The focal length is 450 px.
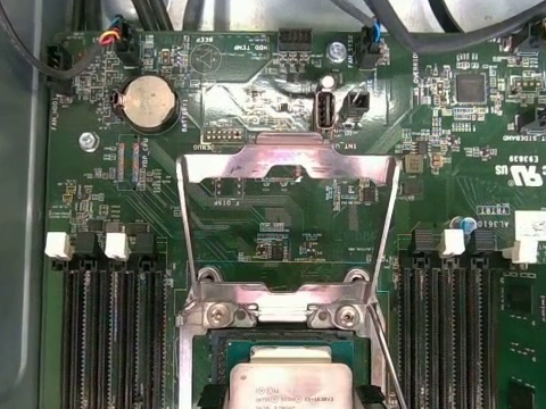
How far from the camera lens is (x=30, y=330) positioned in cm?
15.9

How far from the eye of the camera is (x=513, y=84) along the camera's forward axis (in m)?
0.177

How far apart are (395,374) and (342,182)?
0.073 m

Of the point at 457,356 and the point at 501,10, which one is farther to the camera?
the point at 501,10

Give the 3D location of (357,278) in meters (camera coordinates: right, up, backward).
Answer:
(0.031, -0.028, -0.168)

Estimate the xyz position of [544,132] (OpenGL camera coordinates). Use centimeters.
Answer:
(10.4, 2.7, -17.5)

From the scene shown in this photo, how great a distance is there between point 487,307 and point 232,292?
0.092 m

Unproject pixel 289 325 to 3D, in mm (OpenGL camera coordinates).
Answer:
(6, -44, -163)

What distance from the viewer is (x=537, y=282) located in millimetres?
144

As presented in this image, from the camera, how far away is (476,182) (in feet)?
0.567

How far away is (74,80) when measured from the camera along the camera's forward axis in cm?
17.5

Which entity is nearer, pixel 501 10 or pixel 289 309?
pixel 289 309

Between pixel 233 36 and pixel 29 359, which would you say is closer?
pixel 29 359

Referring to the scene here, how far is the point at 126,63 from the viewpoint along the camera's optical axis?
172 millimetres

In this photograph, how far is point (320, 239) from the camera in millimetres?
169

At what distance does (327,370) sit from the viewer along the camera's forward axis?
0.155m

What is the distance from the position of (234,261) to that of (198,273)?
0.014 m

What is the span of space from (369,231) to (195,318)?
0.072 metres

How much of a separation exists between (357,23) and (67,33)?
0.117 meters

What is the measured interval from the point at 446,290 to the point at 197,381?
0.317 feet

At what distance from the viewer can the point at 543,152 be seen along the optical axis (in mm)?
174
